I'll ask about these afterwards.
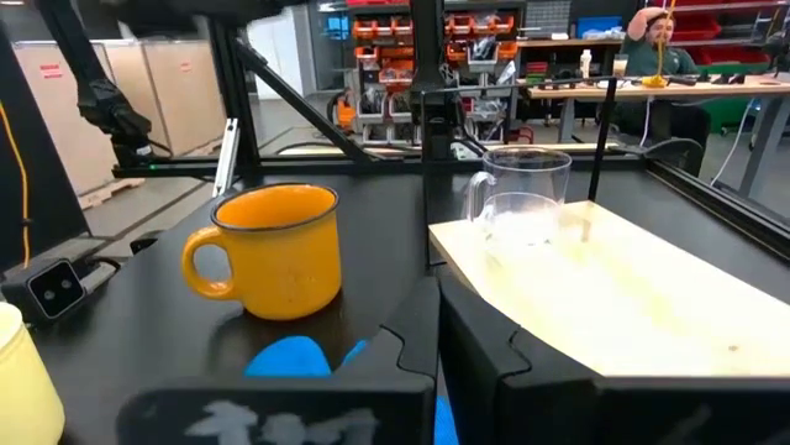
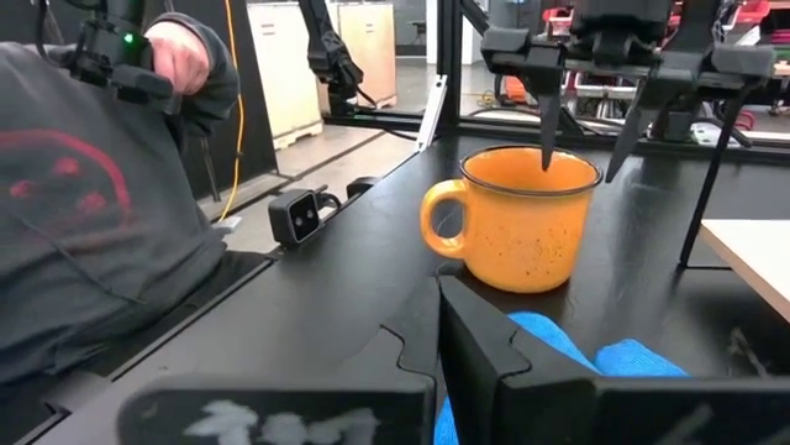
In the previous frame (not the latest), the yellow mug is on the left.
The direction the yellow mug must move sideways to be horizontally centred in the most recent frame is left.
